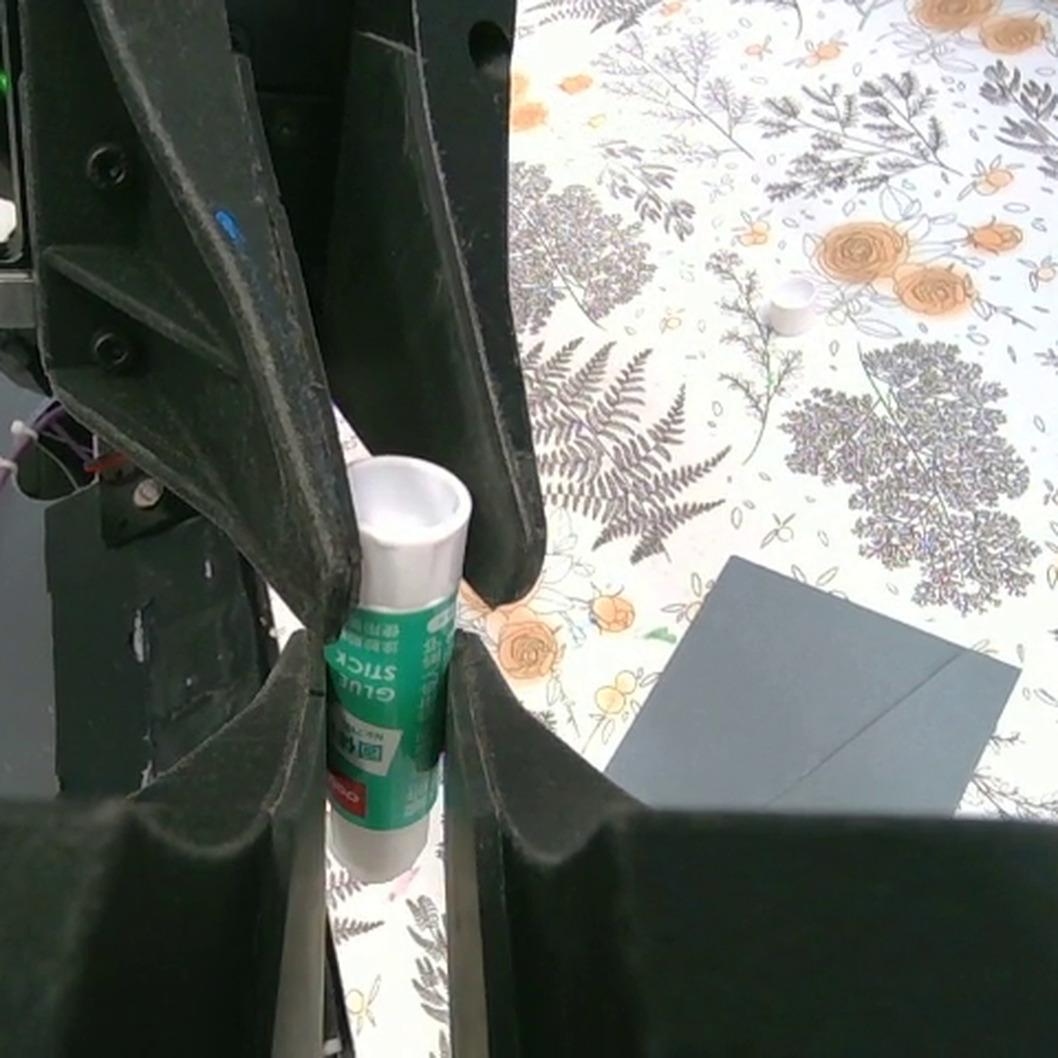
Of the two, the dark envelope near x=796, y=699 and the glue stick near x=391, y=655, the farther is the dark envelope.
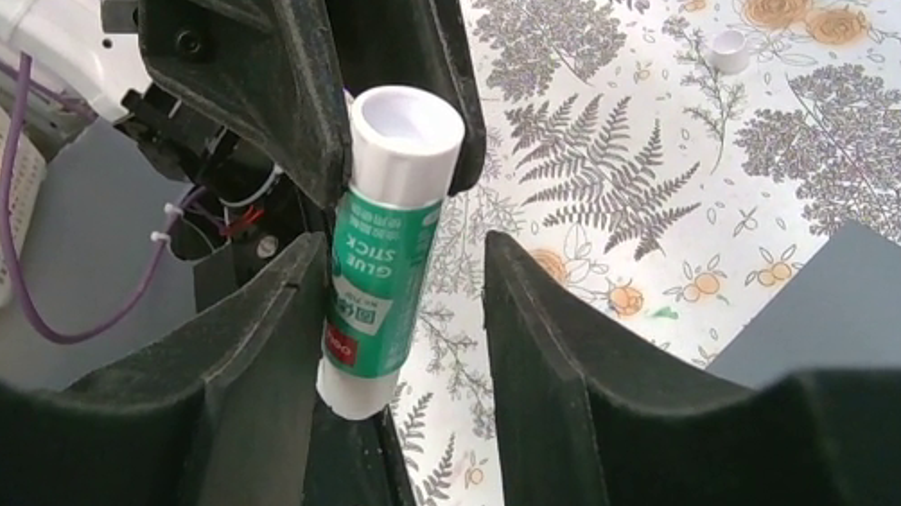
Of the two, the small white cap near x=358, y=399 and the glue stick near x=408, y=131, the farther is the small white cap.
